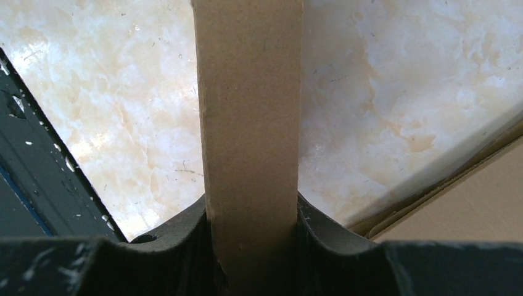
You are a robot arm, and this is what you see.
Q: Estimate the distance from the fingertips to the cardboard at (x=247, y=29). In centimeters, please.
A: The fingertips are 9.4cm from the cardboard at (x=247, y=29).
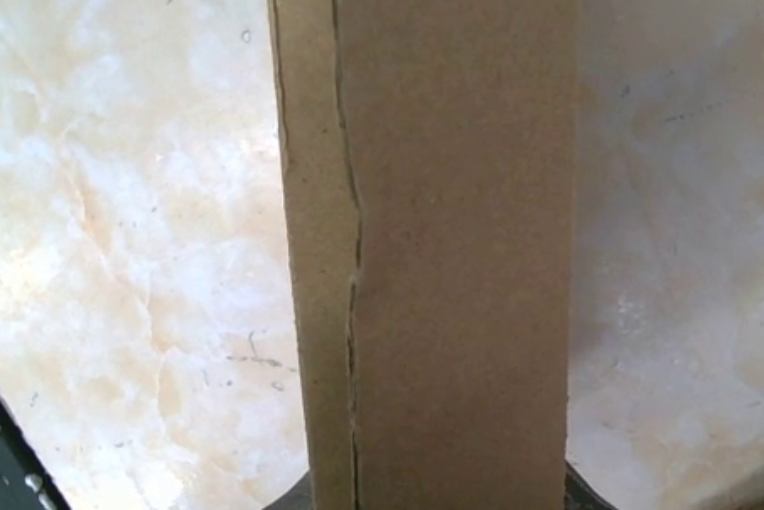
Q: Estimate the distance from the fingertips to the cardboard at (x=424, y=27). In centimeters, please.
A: The fingertips are 9.5cm from the cardboard at (x=424, y=27).
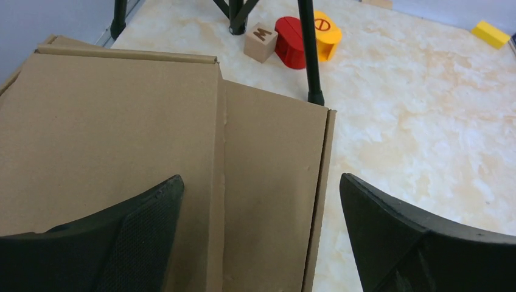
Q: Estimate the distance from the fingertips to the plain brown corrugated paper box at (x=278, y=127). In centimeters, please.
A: The fingertips are 5.7cm from the plain brown corrugated paper box at (x=278, y=127).
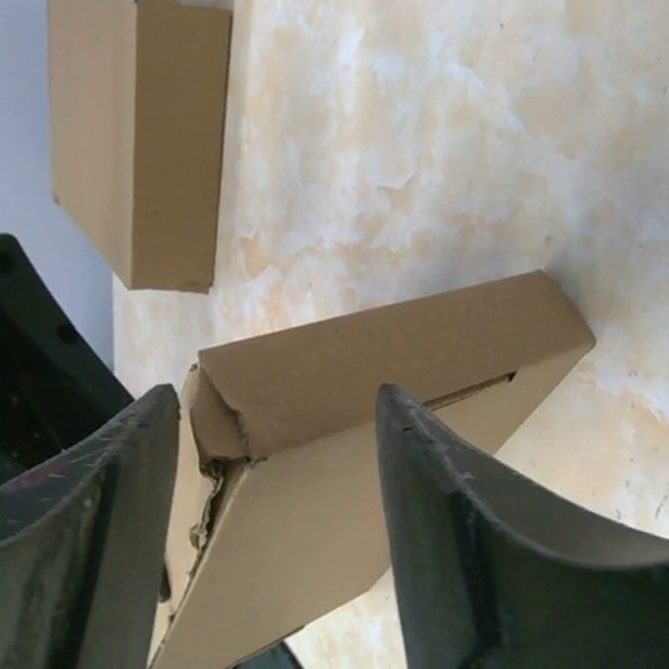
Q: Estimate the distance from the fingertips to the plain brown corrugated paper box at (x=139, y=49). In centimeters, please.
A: The fingertips are 30.9cm from the plain brown corrugated paper box at (x=139, y=49).
